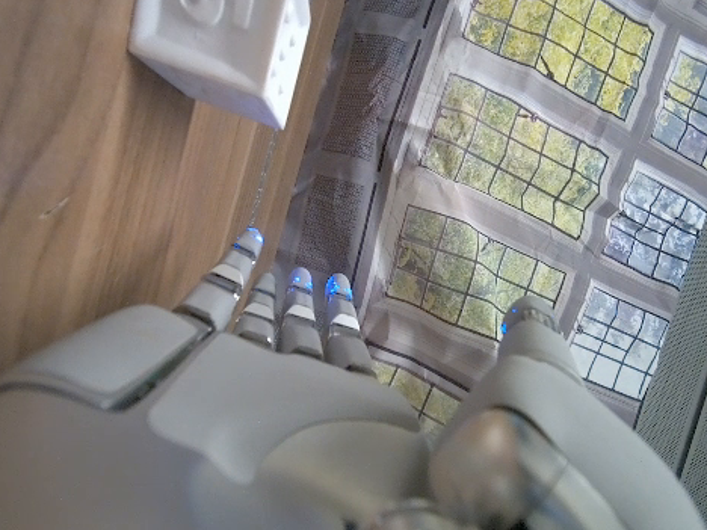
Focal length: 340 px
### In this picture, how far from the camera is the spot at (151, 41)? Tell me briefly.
12.8 cm or so.

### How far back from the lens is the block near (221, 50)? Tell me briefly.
Roughly 13.0 cm.

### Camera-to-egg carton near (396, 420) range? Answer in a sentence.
I'd need a view that shows the egg carton, and this one doesn't.

